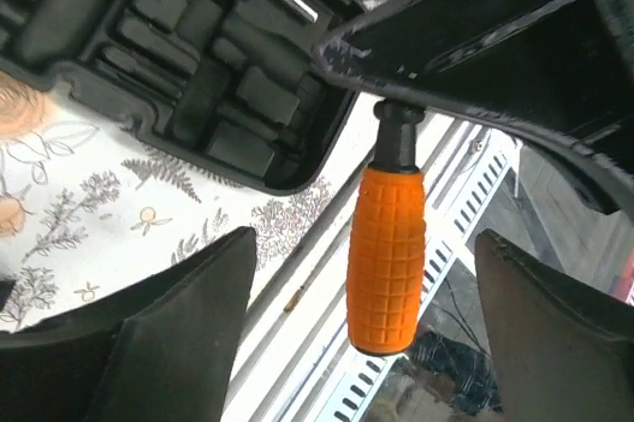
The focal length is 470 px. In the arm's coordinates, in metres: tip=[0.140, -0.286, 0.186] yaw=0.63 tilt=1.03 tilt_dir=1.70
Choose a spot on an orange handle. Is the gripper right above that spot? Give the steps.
Orange handle: pixel (386, 259)
Going straight down, the gripper lands at: (362, 233)
Error right in the picture ≈ 0.006 m
Error up in the picture ≈ -0.008 m
Picture right, in the arm's axes = (cos(yaw), sin(yaw)) = (cos(0.63), sin(0.63)) = (0.808, 0.589)
Picture up, in the arm's axes = (-sin(yaw), cos(yaw)) = (-0.589, 0.808)
Move = error right × picture right + error up × picture up = 0.006 × (0.808, 0.589) + (-0.008) × (-0.589, 0.808) = (0.010, -0.003) m
New position = tip + move = (0.140, -0.286) + (0.010, -0.003) = (0.150, -0.289) m
Distance to move = √(0.010² + (-0.003)²) = 0.010 m
Lined up (within 0.02 m)? 0.010 < 0.02, so yes
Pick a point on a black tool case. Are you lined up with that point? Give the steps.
Black tool case: pixel (116, 3)
Going straight down, the gripper lands at: (362, 233)
Error right in the picture ≈ -0.046 m
Error up in the picture ≈ 0.104 m
Picture right, in the arm's axes = (cos(yaw), sin(yaw)) = (cos(0.63), sin(0.63)) = (0.808, 0.589)
Picture up, in the arm's axes = (-sin(yaw), cos(yaw)) = (-0.589, 0.808)
Move = error right × picture right + error up × picture up = -0.046 × (0.808, 0.589) + 0.104 × (-0.589, 0.808) = (-0.098, 0.057) m
New position = tip + move = (0.140, -0.286) + (-0.098, 0.057) = (0.042, -0.229) m
Distance to move = √((-0.098)² + 0.057²) = 0.113 m
Lined up (within 0.02 m)? 0.113 ≥ 0.02, so no
